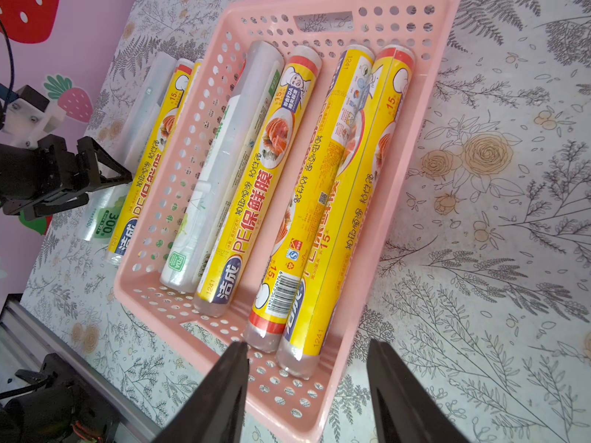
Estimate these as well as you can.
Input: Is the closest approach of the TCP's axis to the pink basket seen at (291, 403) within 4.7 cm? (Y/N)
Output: N
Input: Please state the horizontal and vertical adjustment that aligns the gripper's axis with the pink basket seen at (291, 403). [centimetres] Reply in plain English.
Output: Move the gripper 1.1 cm to the left and 11.3 cm down.
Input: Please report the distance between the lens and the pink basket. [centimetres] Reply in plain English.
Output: Roughly 18.7 cm.
